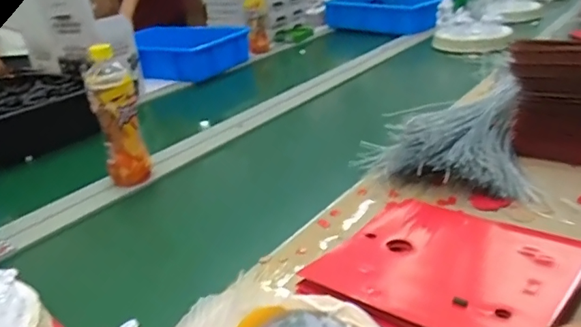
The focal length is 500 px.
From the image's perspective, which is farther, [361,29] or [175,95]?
[361,29]

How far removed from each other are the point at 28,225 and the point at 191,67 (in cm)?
76.3

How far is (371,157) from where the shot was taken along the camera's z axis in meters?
0.739

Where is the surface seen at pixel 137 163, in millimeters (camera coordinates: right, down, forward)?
(-243, 1, 792)

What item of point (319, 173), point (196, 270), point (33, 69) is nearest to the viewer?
point (196, 270)

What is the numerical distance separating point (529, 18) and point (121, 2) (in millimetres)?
1839

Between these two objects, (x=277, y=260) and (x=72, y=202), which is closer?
(x=277, y=260)

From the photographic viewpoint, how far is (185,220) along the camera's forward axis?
103.6 centimetres

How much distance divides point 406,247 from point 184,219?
60.1cm

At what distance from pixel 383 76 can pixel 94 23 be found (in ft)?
2.859

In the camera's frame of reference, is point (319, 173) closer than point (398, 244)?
No

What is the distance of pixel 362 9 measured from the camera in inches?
68.01

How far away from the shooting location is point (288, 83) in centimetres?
199.8

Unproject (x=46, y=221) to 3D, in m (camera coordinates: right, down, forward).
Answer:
(-0.368, 0.087, 0.750)

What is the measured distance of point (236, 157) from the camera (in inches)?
48.18

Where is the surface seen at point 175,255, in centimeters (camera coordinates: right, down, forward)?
(-23.0, 18.4, 99.9)

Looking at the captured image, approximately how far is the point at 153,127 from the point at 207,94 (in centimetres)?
17.0

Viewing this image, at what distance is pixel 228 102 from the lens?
1.381m

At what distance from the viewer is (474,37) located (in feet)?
4.641

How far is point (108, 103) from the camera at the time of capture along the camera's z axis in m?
0.740

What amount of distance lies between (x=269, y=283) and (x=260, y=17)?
4.095ft

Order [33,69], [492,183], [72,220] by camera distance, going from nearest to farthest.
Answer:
[492,183], [72,220], [33,69]

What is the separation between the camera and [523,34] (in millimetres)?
1586
